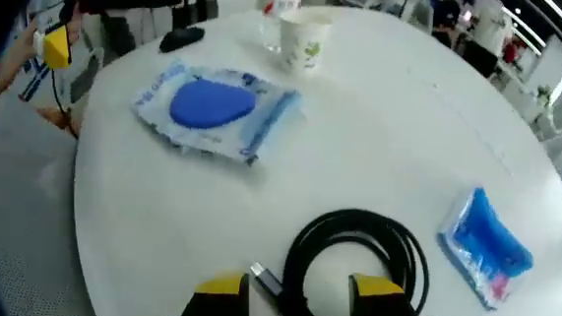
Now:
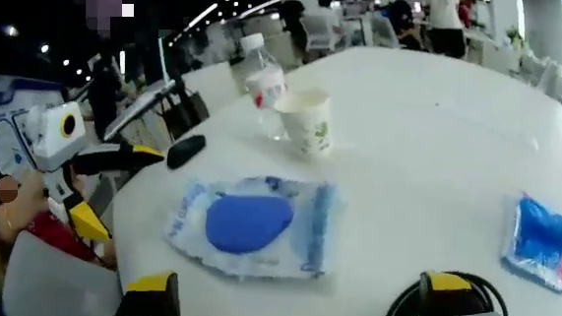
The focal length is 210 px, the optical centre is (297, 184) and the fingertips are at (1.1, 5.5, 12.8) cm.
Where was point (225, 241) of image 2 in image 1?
[183, 115]
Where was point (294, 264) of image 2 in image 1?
[235, 147]
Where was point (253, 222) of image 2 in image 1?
[214, 105]
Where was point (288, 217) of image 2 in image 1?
[249, 107]
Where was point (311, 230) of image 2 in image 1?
[263, 123]
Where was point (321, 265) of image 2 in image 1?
[257, 149]
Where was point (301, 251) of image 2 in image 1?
[247, 139]
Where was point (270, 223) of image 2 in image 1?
[229, 108]
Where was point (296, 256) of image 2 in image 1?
[240, 141]
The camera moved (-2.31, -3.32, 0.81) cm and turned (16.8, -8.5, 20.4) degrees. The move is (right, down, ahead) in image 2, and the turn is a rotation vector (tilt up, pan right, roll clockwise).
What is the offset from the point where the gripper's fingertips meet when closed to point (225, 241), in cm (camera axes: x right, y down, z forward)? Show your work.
Same point in image 1: (183, 115)
Lens distortion: too large to triangulate
Depth by eye ~ 20.2 cm
Right of the camera ~ -7.4 cm
Down from the camera ~ 5.9 cm
Offset = (right, down, depth) - fingertips = (-7.4, 5.9, 20.2) - (1.1, 5.5, 12.8) = (-8.5, 0.4, 7.4) cm
Between the fingers? no
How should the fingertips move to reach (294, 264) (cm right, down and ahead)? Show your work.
Same point in image 1: (235, 147)
Lens distortion: too large to triangulate
Depth by eye ~ 16.8 cm
Right of the camera ~ -0.2 cm
Down from the camera ~ 6.7 cm
Offset = (right, down, depth) - fingertips = (-0.2, 6.7, 16.8) - (1.1, 5.5, 12.8) = (-1.3, 1.2, 4.0) cm
Between the fingers? no
